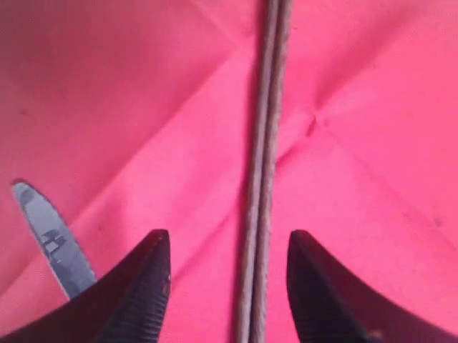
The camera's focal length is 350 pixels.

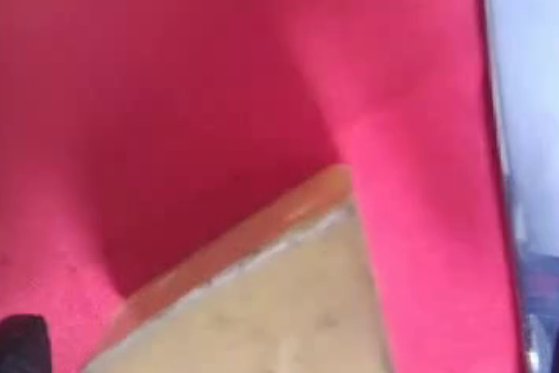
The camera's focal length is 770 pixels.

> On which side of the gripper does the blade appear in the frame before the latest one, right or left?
left
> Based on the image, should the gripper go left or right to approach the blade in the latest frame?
right
